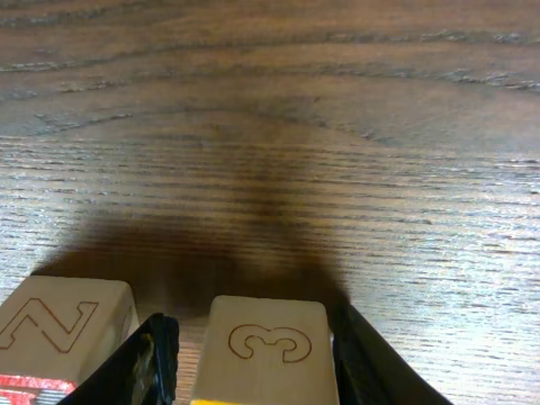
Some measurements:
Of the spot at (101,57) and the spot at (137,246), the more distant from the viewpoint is the spot at (137,246).
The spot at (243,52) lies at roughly 7.1 cm from the camera.
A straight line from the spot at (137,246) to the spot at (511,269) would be 9.1 cm long.
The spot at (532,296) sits 9.4 cm from the camera.
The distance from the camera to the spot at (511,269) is 9.0 cm.
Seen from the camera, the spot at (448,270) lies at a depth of 9.1 cm.
